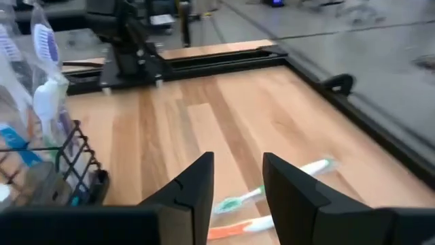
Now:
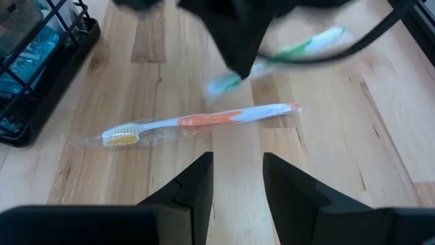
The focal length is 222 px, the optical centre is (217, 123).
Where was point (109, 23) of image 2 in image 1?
[115, 167]
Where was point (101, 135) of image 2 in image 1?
out of view
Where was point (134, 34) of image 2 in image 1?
[139, 173]
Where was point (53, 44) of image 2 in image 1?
hidden
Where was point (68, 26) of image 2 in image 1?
[87, 185]
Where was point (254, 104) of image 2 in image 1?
[260, 215]
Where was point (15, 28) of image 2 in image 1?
hidden
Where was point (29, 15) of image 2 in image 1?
[66, 194]
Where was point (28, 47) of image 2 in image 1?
hidden
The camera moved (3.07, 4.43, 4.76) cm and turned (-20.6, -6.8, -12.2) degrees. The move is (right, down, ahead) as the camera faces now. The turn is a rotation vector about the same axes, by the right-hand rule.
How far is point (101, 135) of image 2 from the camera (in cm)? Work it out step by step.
Same point in image 1: out of view, so can't triangulate
Depth ≈ 20.1 cm
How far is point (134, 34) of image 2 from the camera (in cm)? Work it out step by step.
Same point in image 1: (139, 173)
Lens distortion: small
Corrected for the turn = (139, 173) rotated by (20.6, 6.8, 12.2) degrees = (168, 78)
Shift in y = 78 - 34 = 44 px
Pixels from centre = 78 - 123 = -45 px
Depth = (focal length * move down - pixels from centre * move ahead) / shift = (222 * 4.43 - (-45) * 4.76) / 44 = (983.46 - (-214.2)) / 44 = 1197.66 / 44 = 27.2 cm
